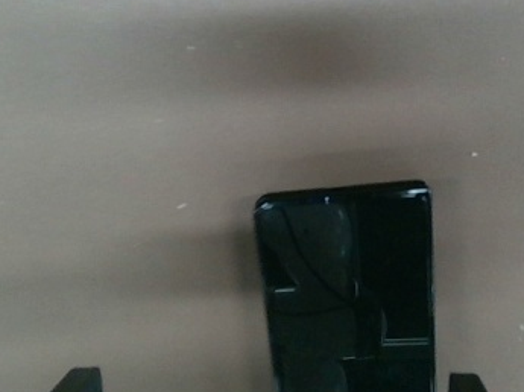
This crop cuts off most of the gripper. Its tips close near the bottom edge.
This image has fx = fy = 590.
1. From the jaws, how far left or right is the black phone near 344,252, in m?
Right 0.02m.
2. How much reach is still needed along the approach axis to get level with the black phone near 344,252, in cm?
About 8cm.
